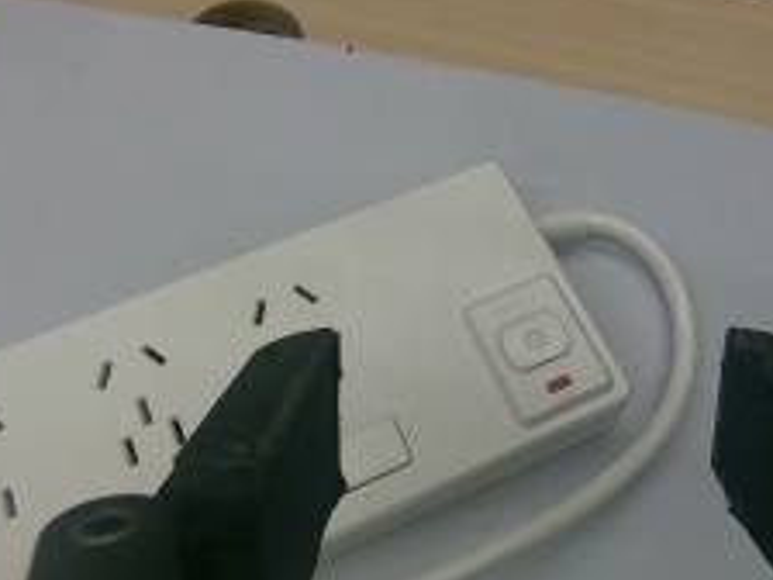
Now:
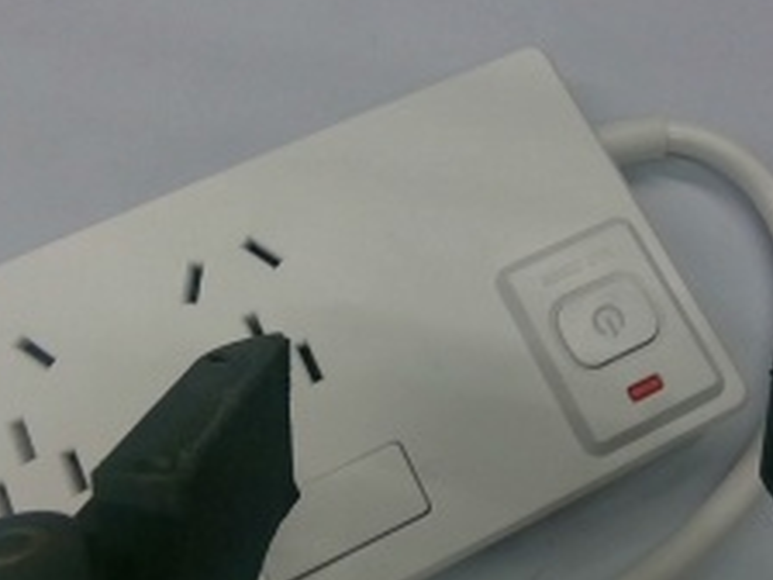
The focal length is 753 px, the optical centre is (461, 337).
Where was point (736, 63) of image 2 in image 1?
[644, 173]
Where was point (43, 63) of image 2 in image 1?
[154, 169]
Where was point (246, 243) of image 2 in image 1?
[295, 287]
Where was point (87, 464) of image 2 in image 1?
[187, 429]
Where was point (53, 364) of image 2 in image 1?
[165, 362]
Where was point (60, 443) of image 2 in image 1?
[168, 413]
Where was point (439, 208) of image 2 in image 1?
[425, 267]
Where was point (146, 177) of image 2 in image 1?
[223, 247]
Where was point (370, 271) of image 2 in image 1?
[377, 306]
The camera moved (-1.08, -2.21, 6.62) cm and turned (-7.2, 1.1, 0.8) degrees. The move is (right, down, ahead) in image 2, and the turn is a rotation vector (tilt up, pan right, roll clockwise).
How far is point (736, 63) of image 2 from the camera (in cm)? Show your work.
In image 1: (644, 173)
Lens distortion: small
With the camera's turn undone = (644, 173) rotated by (7.2, -1.1, -0.8) degrees = (632, 69)
Disparity in x = 632 - 736 = -104 px
Pixels from centre = 632 - 461 = 171 px
Depth = (focal length · move right - pixels from centre · move ahead) / disparity = (753 · (-1.08) - 171 · 6.62) / (-104) = (-813.24 - 1132.02) / (-104) = -1945.26 / (-104) = 18.7 cm
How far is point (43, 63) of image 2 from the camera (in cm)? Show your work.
In image 1: (154, 169)
Lens distortion: small
With the camera's turn undone = (154, 169) rotated by (7.2, -1.1, -0.8) degrees = (122, 69)
Disparity in x = 122 - 43 = 79 px
Pixels from centre = 122 - 461 = -339 px
Depth = (focal length · move right - pixels from centre · move ahead) / disparity = (753 · (-1.08) - (-339) · 6.62) / 79 = (-813.24 - (-2244.18)) / 79 = 1430.94 / 79 = 18.1 cm
